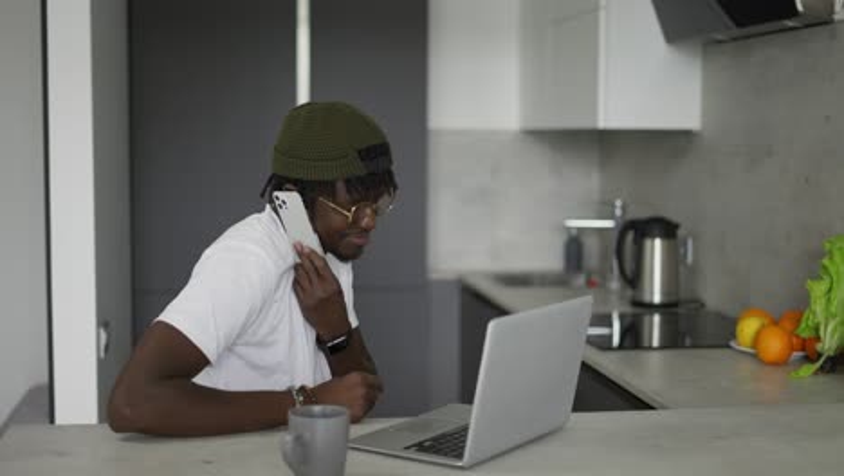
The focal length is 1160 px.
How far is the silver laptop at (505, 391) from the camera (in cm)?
163.0
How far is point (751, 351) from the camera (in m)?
2.833
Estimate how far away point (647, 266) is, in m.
3.584
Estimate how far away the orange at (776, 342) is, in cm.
266.8
